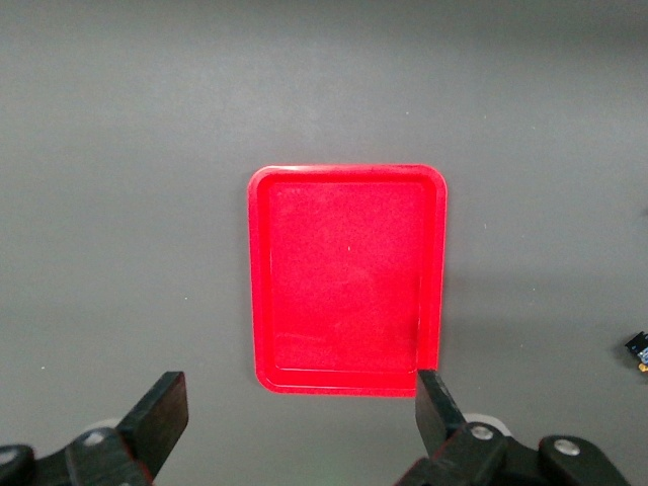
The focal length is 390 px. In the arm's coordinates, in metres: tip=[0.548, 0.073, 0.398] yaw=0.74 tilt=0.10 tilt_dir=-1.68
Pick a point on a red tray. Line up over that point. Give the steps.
Red tray: at (347, 238)
Spot straight below the gripper: (342, 247)
Gap right in the image ≈ 0.008 m
Gap up in the image ≈ 0.012 m
Image right, in the arm's axes = (cos(yaw), sin(yaw)) = (cos(0.74), sin(0.74)) = (0.738, 0.674)
Image up, in the arm's axes = (-sin(yaw), cos(yaw)) = (-0.674, 0.738)
Move = gap right × image right + gap up × image up = 0.008 × (0.738, 0.674) + 0.012 × (-0.674, 0.738) = (-0.002, 0.014) m
Goal = tip + move = (0.548, 0.073) + (-0.002, 0.014) = (0.546, 0.087) m
Length of the move = √((-0.002)² + 0.014²) = 0.014 m
Already lined up (within 0.02 m)? 0.014 < 0.02, so yes
